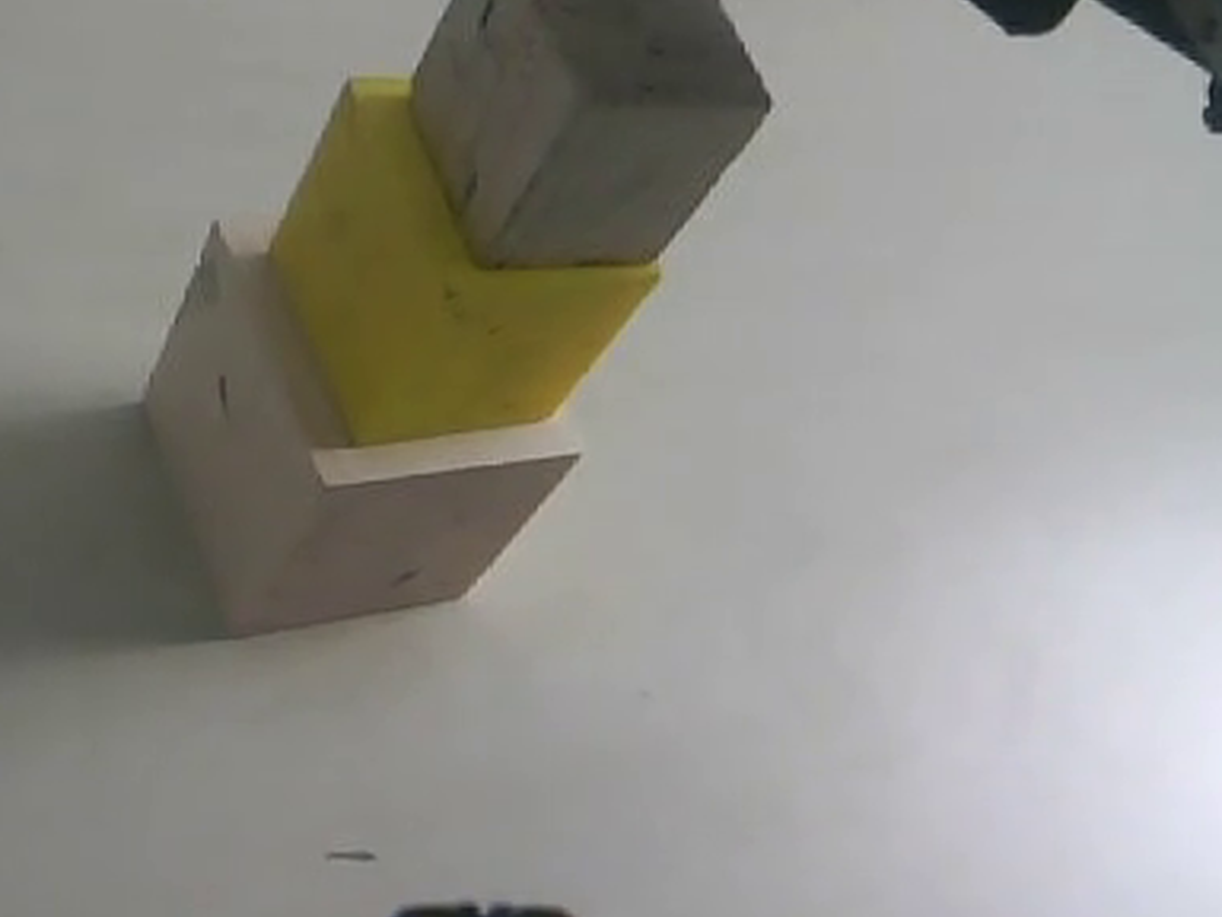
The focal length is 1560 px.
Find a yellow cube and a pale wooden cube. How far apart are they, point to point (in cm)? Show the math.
Yellow cube: pixel (434, 342), depth: about 35.2 cm
Pale wooden cube: pixel (319, 533), depth: about 39.2 cm
Offset across the image: about 5.1 cm
Depth offset = 39.2 - 35.2 = 4.0 cm
Total distance = sqrt(offset across the image^2 + depth offset^2) = sqrt(5.1^2 + 4.0^2) = 6.5 cm
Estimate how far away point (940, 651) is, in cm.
54.7
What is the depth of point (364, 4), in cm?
59.1
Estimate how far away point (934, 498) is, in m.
0.587
